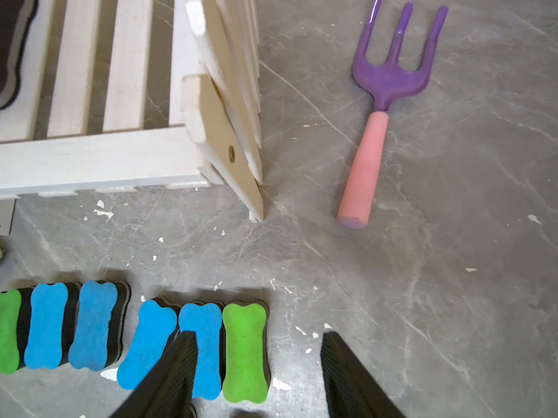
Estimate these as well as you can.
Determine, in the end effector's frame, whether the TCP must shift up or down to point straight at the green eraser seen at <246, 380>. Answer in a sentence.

In the gripper's frame, the vertical direction toward the green eraser seen at <246, 380> is down.

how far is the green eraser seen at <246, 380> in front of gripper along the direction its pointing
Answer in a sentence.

In the pointing direction, the distance still to close between the jaws and the green eraser seen at <246, 380> is 4.9 cm.

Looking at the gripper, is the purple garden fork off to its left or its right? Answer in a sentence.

Measured against the claw, the purple garden fork lies right.

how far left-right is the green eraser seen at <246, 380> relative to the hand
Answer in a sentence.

The side offset from the fingertips to the green eraser seen at <246, 380> works out to 0.8 cm to the left.

